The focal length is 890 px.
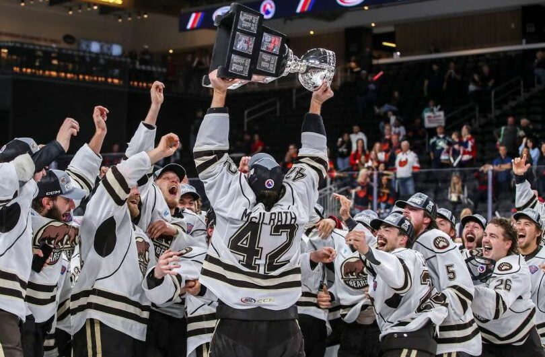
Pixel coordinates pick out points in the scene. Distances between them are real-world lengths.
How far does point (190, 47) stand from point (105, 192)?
27.8 metres

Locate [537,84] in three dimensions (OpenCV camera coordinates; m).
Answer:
(6.99, -2.47, 23.31)

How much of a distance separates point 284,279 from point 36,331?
6.66 feet

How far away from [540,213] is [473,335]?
2.65 metres

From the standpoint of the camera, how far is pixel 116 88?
25.9m

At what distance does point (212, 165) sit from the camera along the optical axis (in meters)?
5.42

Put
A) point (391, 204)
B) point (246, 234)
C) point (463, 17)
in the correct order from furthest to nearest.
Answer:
point (463, 17)
point (391, 204)
point (246, 234)

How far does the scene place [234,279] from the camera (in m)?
5.39

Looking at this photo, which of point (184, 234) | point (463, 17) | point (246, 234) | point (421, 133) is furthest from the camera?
point (463, 17)

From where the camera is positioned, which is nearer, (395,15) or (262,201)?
(262,201)

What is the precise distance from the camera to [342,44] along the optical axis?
99.5 feet

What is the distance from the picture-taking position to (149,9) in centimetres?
3238

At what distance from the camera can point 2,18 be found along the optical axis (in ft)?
101

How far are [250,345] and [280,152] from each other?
19.2 m

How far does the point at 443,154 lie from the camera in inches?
720

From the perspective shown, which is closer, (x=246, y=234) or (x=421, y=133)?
(x=246, y=234)

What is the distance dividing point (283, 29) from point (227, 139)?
2585cm

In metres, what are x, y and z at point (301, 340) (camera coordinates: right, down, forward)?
(0.18, 1.01, 5.55)

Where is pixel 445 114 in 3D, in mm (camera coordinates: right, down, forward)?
(4581, -1688, 23500)

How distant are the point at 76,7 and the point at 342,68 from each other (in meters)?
10.4

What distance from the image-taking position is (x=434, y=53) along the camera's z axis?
2766 centimetres

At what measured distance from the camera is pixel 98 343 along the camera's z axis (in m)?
6.17

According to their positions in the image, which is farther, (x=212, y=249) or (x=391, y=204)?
(x=391, y=204)
